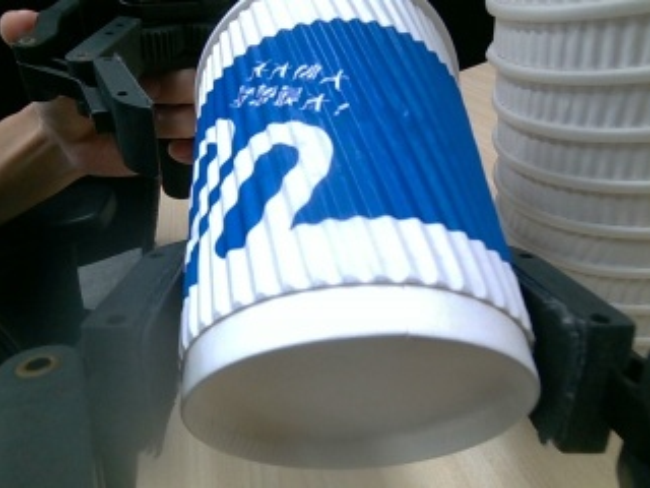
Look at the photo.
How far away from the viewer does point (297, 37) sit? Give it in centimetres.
Point (297, 37) sits about 7.5 cm away.
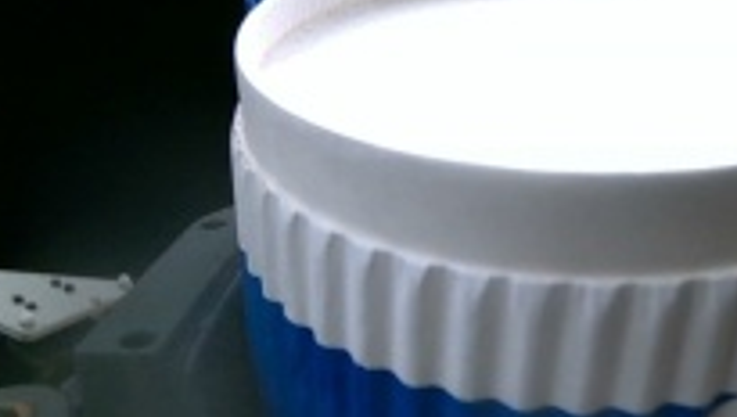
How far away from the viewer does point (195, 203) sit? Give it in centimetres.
Point (195, 203) sits about 144.2 cm away.
